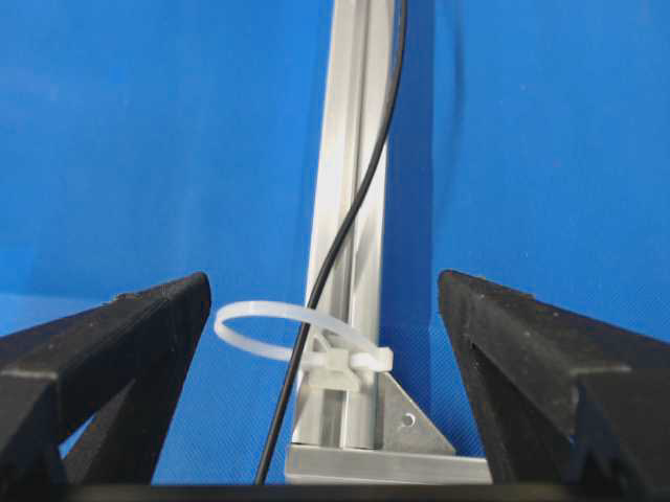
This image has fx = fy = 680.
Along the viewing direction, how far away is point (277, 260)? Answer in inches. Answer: 12.2
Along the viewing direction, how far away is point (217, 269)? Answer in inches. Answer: 12.2
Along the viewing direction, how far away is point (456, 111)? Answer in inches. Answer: 13.5
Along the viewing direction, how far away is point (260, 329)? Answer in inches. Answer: 11.6
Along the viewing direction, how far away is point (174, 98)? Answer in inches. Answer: 13.9
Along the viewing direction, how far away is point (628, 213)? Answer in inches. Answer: 12.3
